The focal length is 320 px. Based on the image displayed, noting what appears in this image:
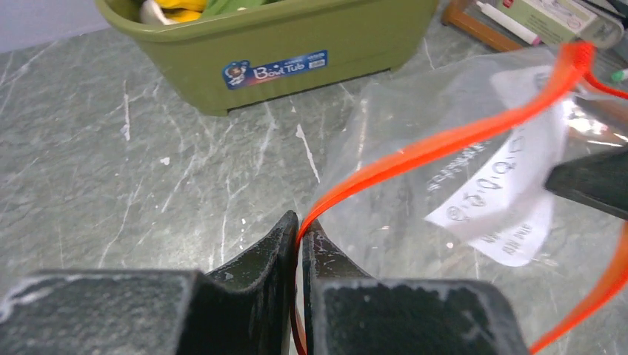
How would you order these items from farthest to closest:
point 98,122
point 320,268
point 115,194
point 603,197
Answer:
point 98,122
point 115,194
point 603,197
point 320,268

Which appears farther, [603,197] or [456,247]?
[456,247]

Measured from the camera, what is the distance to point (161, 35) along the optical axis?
0.276m

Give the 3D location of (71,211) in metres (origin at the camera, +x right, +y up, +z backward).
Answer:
(-0.297, -0.039, -0.388)

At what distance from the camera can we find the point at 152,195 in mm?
393

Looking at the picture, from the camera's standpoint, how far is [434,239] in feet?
1.190

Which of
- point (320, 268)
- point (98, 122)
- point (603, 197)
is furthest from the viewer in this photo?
point (98, 122)

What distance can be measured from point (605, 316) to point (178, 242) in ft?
1.527

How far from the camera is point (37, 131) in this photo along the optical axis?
1.429 feet

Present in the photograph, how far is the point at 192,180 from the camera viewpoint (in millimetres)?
400

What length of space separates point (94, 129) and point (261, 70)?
0.853 ft

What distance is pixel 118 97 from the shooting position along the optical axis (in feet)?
1.488

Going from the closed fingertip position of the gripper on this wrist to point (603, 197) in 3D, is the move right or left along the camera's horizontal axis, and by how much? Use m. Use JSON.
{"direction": "right", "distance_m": 0.140}

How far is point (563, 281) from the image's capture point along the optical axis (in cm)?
34.1

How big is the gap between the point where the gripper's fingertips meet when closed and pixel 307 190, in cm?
24.1

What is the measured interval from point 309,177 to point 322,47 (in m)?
0.151

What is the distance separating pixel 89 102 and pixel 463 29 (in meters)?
0.551

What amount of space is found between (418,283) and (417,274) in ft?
1.128

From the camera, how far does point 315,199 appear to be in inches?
15.11

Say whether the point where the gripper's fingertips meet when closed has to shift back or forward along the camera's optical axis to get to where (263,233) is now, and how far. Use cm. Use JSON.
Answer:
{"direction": "forward", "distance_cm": 22.2}

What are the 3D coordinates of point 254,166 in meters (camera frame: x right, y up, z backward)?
(-0.074, 0.016, -0.405)

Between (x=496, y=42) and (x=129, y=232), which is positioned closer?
(x=129, y=232)

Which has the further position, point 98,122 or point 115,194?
point 98,122

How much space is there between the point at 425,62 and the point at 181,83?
0.333m

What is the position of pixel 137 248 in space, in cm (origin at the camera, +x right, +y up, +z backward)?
(-20.4, -8.0, -36.8)

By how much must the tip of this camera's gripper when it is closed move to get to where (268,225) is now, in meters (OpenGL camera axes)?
(-0.046, -0.037, -0.225)

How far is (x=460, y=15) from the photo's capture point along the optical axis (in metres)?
0.461
